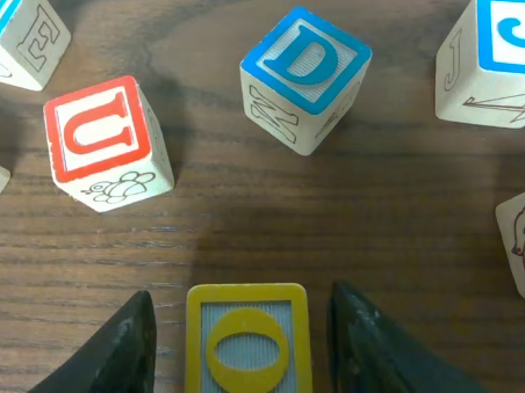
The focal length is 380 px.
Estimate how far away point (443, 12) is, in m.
0.151
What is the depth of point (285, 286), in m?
0.092
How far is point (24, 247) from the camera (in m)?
0.133
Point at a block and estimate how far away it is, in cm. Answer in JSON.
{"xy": [303, 67], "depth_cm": 11.3}
